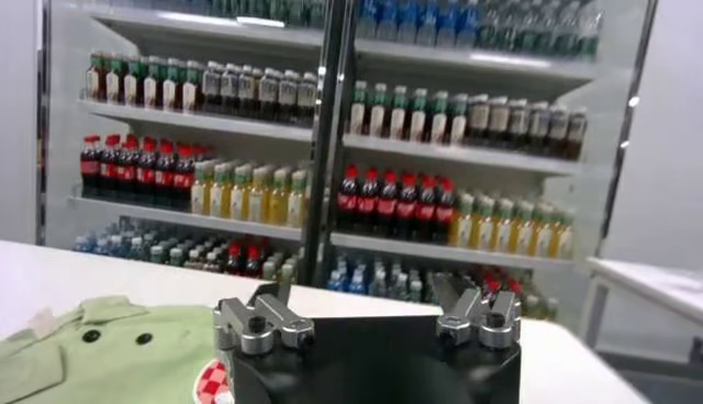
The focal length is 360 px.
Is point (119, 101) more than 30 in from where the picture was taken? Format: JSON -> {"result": true}
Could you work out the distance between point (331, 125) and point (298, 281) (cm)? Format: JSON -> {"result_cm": 54.1}
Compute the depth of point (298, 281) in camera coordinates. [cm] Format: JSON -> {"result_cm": 125.2}
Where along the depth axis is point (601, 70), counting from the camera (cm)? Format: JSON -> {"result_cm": 127.5}
